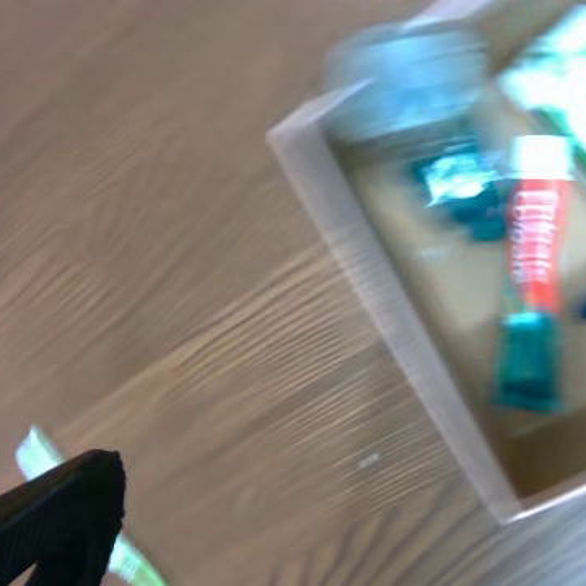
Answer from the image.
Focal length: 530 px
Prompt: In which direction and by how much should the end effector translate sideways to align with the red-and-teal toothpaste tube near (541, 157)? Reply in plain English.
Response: 9.3 cm right to line up with the red-and-teal toothpaste tube.

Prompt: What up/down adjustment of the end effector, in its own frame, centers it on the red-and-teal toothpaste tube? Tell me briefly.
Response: Approximately 1.3 cm up.

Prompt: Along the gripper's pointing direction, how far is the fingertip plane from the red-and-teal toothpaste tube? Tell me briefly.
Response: Around 22.0 cm to go.

